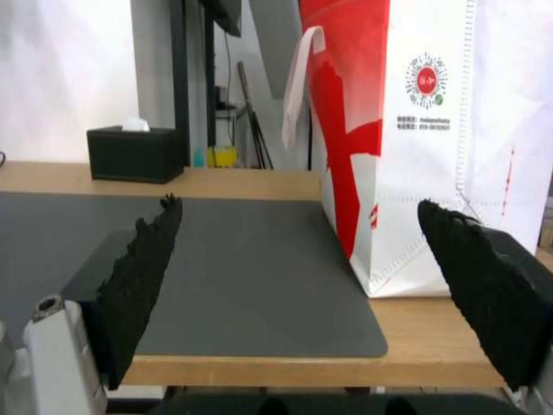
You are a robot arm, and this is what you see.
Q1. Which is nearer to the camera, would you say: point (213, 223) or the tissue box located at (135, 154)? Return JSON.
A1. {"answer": "point (213, 223)"}

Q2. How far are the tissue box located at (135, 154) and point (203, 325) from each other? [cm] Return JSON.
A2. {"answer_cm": 50.7}

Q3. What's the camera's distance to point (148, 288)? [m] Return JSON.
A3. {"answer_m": 0.096}

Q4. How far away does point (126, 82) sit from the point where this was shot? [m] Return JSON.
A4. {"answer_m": 0.846}

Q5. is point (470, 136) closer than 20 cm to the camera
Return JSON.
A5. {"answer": false}

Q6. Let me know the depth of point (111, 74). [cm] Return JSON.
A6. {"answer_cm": 84.1}

